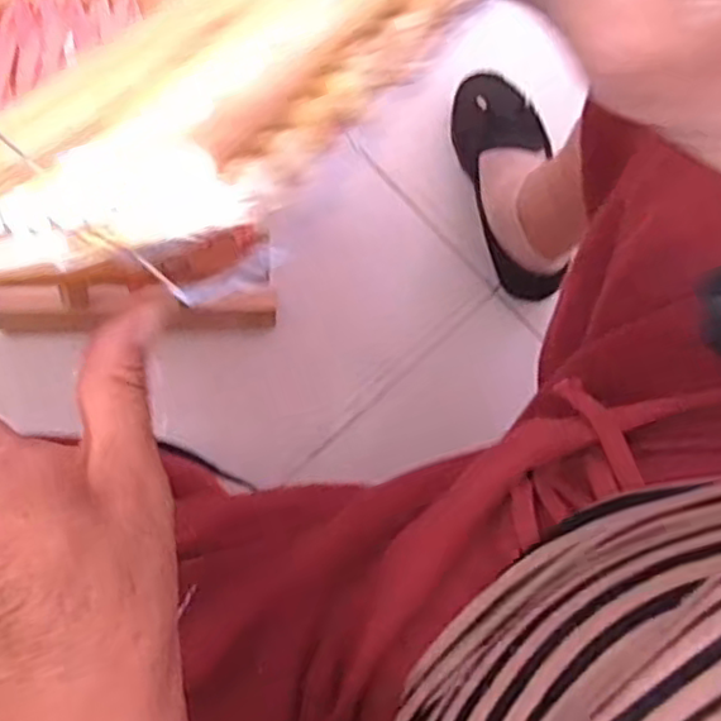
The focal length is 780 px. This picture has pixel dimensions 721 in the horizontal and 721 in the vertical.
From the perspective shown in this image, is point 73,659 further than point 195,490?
No

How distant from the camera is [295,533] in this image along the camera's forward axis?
0.412 metres

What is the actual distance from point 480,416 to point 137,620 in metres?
0.609

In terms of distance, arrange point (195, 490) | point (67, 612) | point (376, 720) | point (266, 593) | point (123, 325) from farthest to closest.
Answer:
1. point (195, 490)
2. point (266, 593)
3. point (376, 720)
4. point (123, 325)
5. point (67, 612)

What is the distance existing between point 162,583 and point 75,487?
4.2 centimetres

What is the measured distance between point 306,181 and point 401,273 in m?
0.133

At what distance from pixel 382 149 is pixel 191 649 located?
0.561 meters

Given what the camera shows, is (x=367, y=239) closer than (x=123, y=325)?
No

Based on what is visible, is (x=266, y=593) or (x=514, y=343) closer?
(x=266, y=593)

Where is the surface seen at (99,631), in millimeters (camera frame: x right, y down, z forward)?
(-69, 71, 207)

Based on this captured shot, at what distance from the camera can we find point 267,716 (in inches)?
14.58

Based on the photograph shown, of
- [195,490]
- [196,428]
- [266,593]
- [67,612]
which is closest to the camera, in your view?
[67,612]

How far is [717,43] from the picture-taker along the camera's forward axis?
0.201 metres

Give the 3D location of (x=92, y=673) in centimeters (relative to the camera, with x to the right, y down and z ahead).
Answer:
(-7.2, 8.3, 20.9)

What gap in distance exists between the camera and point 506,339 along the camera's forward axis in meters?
0.797

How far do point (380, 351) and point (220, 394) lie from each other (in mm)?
165

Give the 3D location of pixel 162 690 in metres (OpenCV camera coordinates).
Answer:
(-0.057, 0.094, 0.228)

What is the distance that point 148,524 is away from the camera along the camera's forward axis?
0.218m

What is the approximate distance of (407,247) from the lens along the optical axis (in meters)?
0.787

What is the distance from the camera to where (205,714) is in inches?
14.23

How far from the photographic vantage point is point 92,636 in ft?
0.677

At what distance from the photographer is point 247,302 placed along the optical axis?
745 millimetres
